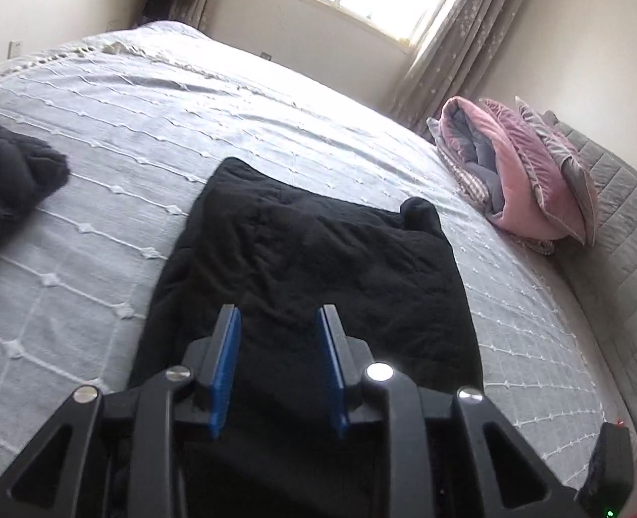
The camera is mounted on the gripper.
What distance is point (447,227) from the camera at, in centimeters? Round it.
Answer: Close to 70 cm.
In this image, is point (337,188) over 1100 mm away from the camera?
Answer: No.
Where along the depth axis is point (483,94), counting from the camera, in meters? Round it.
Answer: I'd say 2.05 m.
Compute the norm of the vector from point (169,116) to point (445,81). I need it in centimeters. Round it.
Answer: roughly 229 cm
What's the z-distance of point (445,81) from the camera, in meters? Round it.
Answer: Roughly 1.99 m.
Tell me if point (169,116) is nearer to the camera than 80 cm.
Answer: Yes.
